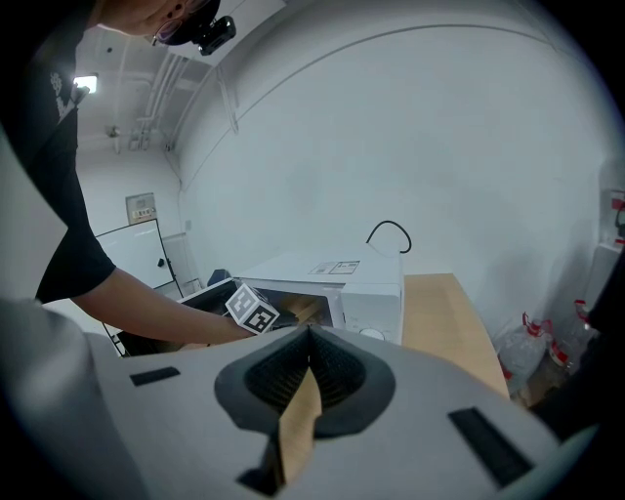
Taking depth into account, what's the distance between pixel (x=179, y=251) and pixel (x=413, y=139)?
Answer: around 271.3 cm
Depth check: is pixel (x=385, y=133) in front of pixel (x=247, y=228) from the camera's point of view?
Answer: yes
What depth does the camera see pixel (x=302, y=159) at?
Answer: around 75.1 cm
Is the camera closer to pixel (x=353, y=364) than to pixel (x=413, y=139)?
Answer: yes
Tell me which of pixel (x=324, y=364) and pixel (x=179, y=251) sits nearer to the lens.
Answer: pixel (x=324, y=364)
